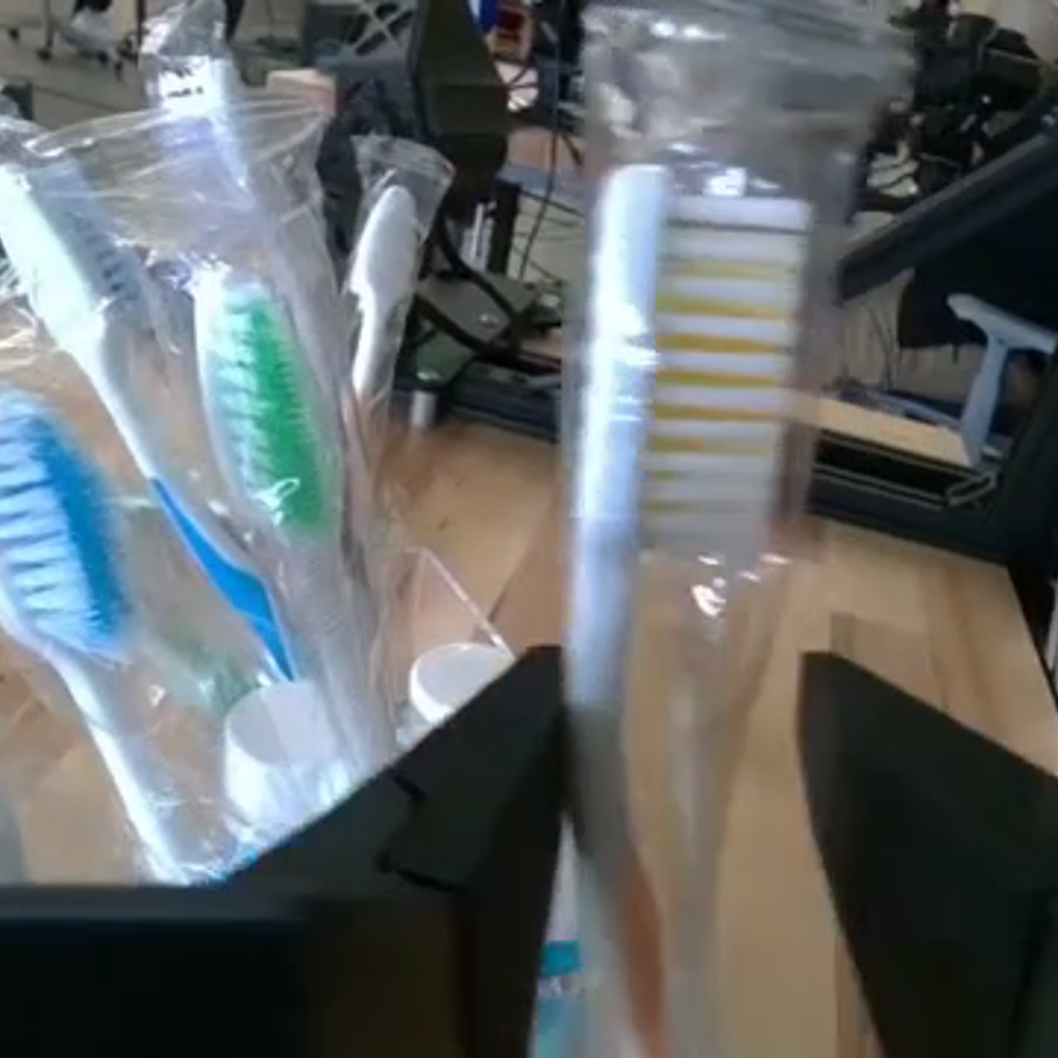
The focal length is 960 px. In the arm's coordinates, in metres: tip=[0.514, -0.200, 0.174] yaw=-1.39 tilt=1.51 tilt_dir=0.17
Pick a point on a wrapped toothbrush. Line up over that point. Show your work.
Wrapped toothbrush: pixel (674, 442)
Where the gripper would land: (679, 701)
Offset right in the picture ≈ -0.011 m
Offset up in the picture ≈ -0.004 m
Picture right, in the arm's axes = (cos(yaw), sin(yaw)) = (cos(-1.39), sin(-1.39)) = (0.180, -0.984)
Picture up, in the arm's axes = (-sin(yaw), cos(yaw)) = (0.984, 0.180)
Move = offset right × picture right + offset up × picture up = -0.011 × (0.180, -0.984) + (-0.004) × (0.984, 0.180) = (-0.006, 0.010) m
Goal = tip + move = (0.514, -0.200) + (-0.006, 0.010) = (0.508, -0.190) m
Distance to move = √((-0.006)² + 0.010²) = 0.012 m
Lined up before the move (within 0.02 m)? 0.012 < 0.02, so yes
